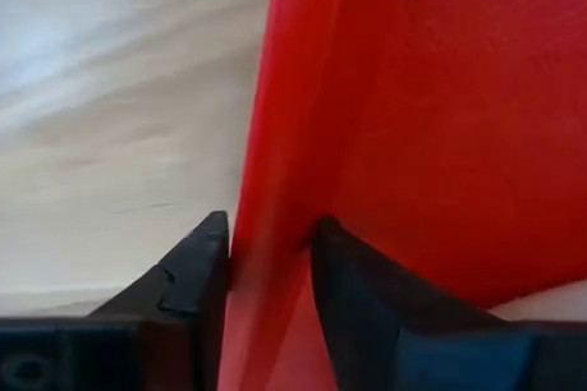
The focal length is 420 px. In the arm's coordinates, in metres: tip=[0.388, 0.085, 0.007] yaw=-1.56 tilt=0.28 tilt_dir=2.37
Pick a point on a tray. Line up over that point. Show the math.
Tray: pixel (266, 263)
Spot straight below the gripper: (275, 236)
Error right in the picture: about -0.001 m
Error up in the picture: about -0.002 m
Picture right, in the arm's axes = (cos(yaw), sin(yaw)) = (cos(-1.56), sin(-1.56)) = (0.011, -1.000)
Picture up, in the arm's axes = (-sin(yaw), cos(yaw)) = (1.000, 0.011)
Move = error right * picture right + error up * picture up = -0.001 * (0.011, -1.000) + (-0.002) * (1.000, 0.011) = (-0.002, 0.001) m
Target = tip + move = (0.388, 0.085) + (-0.002, 0.001) = (0.386, 0.086) m
Distance to move = sqrt((-0.002)^2 + 0.001^2) = 0.002 m
Lined up before moving (within 0.02 m)? 0.002 < 0.02, so yes
